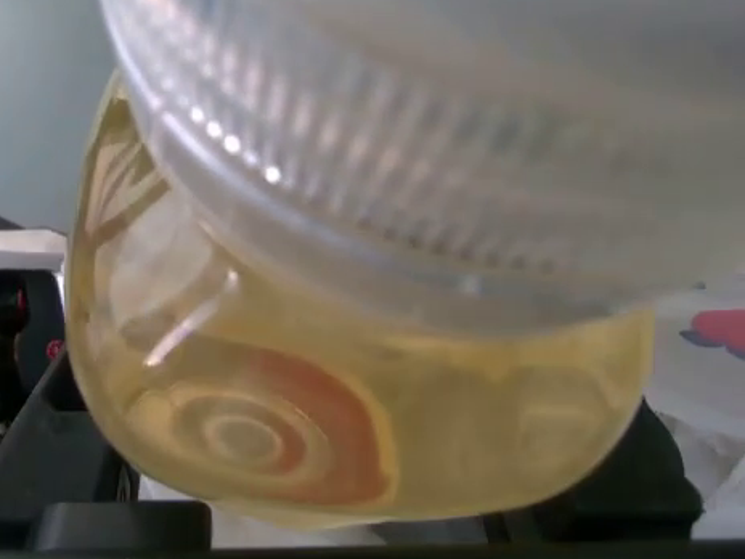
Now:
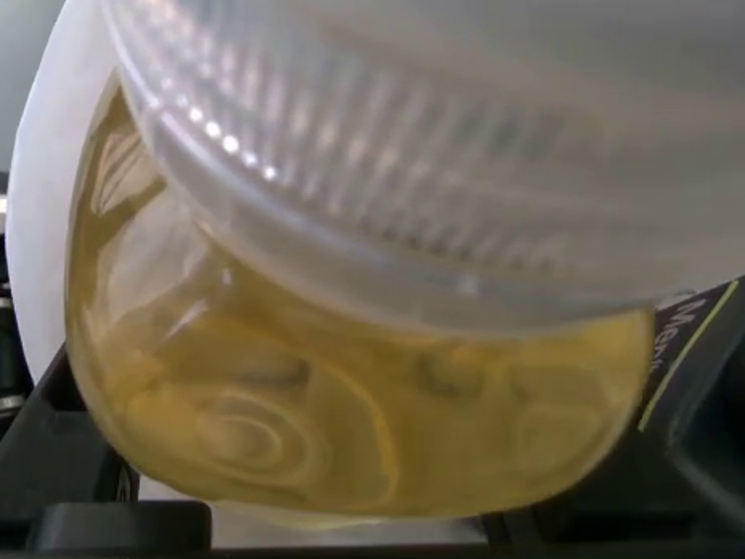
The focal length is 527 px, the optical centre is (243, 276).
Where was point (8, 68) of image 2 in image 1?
out of view
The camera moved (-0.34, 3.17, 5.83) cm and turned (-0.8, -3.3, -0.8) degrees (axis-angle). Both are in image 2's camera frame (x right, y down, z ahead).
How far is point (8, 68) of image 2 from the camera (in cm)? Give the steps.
Same point in image 1: out of view, so can't triangulate
Depth by eye ≈ 108.7 cm
